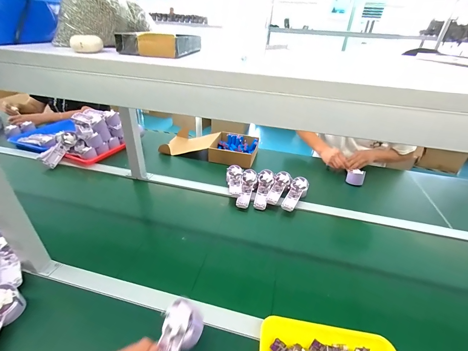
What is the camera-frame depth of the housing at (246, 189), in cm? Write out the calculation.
Opposite edges: (251, 169), (242, 208)
Physical size parallel to the image plane ≈ 14.9 cm
Size in pixels = √((251 − 242)² + (208 − 169)²) = 40 px
Focal length ≈ 240 px
Depth = focal length × physical size / size in pixels = 240 × 14.9 / 40 = 89.4 cm
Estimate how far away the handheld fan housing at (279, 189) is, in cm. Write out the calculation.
Opposite edges: (285, 171), (272, 205)
Physical size parallel to the image plane ≈ 13.2 cm
Size in pixels = √((285 − 272)² + (205 − 171)²) = 36 px
Depth = focal length × physical size / size in pixels = 240 × 13.2 / 36 = 88.0 cm
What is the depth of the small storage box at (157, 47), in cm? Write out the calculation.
Opposite edges: (115, 42), (201, 48)
Physical size parallel to the image plane ≈ 13.0 cm
Size in pixels = √((201 − 115)² + (48 − 42)²) = 86 px
Depth = focal length × physical size / size in pixels = 240 × 13.0 / 86 = 36.3 cm
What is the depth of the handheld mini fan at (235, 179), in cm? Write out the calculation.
Opposite edges: (236, 164), (233, 196)
Physical size parallel to the image plane ≈ 12.0 cm
Size in pixels = √((236 − 233)² + (196 − 164)²) = 32 px
Depth = focal length × physical size / size in pixels = 240 × 12.0 / 32 = 90.0 cm
